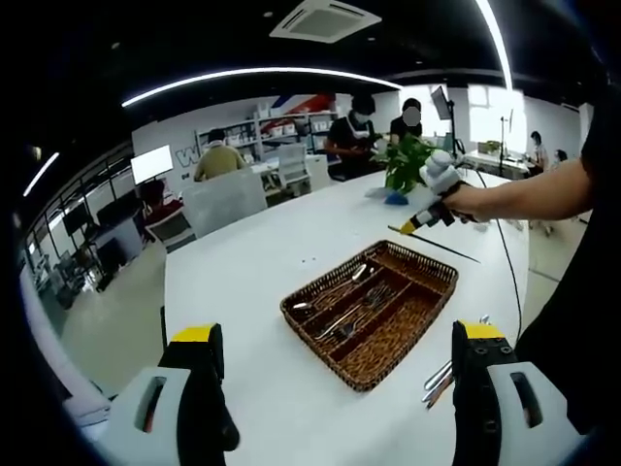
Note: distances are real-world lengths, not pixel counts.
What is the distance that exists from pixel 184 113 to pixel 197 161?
135.3 cm

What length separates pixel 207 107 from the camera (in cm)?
354.9

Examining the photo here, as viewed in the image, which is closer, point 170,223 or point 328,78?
point 170,223

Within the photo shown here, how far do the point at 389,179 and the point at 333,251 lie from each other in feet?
1.37

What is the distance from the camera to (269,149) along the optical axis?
4781mm

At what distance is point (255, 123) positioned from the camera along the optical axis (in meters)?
4.19

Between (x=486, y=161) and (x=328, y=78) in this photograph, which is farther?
(x=328, y=78)

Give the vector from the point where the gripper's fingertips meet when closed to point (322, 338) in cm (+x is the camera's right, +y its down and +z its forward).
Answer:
(-1.4, 14.3, 24.7)

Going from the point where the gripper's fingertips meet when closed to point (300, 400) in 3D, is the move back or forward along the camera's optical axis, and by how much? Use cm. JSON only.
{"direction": "forward", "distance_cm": 13.7}

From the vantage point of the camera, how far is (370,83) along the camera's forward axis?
508.0 cm

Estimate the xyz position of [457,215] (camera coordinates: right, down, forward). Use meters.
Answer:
(0.255, -0.049, 0.357)

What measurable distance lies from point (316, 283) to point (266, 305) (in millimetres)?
139

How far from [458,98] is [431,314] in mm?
5716

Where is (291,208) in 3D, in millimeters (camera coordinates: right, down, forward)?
(-207, -163, 1058)

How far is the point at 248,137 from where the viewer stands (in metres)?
4.43

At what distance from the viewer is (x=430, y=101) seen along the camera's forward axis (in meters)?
4.12

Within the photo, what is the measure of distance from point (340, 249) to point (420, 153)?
0.49 metres

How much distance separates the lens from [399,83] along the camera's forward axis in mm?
4494

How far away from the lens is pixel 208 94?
10.719 ft

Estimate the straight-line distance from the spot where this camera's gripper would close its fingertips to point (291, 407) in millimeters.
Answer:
263

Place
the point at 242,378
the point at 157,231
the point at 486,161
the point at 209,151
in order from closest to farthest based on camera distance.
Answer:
the point at 242,378
the point at 157,231
the point at 209,151
the point at 486,161

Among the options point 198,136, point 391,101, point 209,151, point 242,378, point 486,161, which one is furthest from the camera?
point 391,101

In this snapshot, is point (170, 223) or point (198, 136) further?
point (198, 136)

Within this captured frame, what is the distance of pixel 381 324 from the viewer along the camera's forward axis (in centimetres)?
38.1

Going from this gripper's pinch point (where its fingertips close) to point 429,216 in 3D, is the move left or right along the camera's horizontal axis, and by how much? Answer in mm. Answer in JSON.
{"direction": "right", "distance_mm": 195}

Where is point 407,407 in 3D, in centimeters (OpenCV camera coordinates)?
(11.9, 26.2, 22.6)

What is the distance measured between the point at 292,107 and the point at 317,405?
19.424ft
